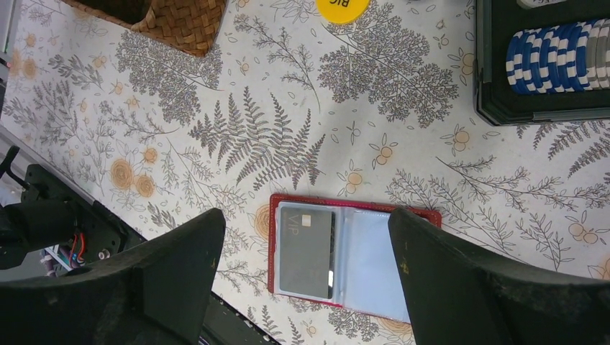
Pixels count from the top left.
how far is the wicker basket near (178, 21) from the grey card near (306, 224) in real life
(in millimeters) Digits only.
216
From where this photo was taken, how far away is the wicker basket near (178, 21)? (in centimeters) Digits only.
27.4
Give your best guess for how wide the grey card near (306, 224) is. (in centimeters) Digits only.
5.1
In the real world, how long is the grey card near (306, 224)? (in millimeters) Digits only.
84
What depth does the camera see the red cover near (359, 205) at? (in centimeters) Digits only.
28.3
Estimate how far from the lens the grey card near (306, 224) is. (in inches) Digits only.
11.6
